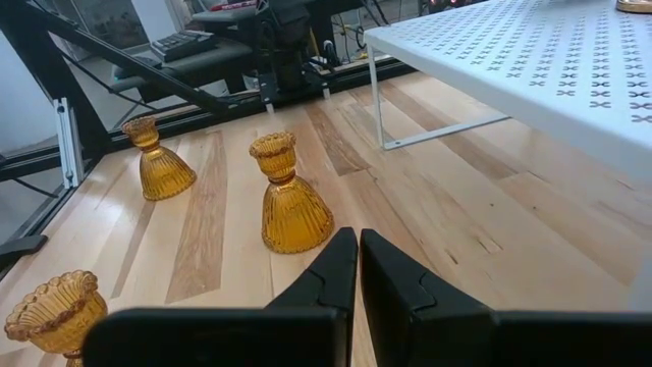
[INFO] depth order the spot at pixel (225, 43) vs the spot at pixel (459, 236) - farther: the spot at pixel (225, 43)
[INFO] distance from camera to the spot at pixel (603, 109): 119 mm
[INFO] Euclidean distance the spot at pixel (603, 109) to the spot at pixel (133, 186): 496 mm
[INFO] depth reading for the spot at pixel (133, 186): 454 mm
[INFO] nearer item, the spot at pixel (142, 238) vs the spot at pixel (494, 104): the spot at pixel (494, 104)
